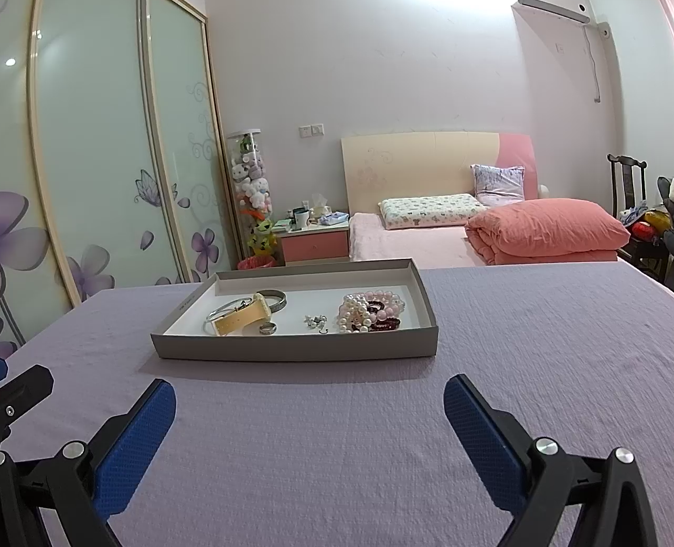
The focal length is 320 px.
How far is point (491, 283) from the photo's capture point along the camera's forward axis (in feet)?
1.48

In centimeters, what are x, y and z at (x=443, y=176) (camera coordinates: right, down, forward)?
(76.7, -69.5, 216.1)

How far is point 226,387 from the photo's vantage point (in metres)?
0.30

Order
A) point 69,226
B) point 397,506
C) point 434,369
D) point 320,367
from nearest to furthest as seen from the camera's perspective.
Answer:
1. point 397,506
2. point 434,369
3. point 320,367
4. point 69,226

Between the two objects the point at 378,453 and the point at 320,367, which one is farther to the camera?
the point at 320,367

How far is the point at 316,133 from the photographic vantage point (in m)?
2.19

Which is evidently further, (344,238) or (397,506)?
(344,238)

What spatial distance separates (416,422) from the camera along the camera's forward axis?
0.23 metres

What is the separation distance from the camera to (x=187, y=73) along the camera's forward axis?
5.510ft

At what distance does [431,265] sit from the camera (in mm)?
1346

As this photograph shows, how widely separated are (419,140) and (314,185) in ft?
2.73

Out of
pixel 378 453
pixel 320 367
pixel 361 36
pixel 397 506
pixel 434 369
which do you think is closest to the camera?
pixel 397 506

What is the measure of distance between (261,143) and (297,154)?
28.1 cm

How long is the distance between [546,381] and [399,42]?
2457mm

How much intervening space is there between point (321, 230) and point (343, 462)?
6.269ft

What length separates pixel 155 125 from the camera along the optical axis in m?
1.36

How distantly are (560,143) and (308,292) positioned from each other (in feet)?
8.84

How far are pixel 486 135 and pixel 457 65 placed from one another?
579 millimetres

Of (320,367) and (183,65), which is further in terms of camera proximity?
(183,65)

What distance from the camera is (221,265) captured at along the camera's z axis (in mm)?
2130

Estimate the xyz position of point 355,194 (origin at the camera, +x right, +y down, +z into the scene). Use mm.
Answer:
(138, -562, 2249)

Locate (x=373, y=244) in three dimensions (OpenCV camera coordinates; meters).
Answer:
(0.191, -0.148, 1.672)

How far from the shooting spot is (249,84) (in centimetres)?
206.4
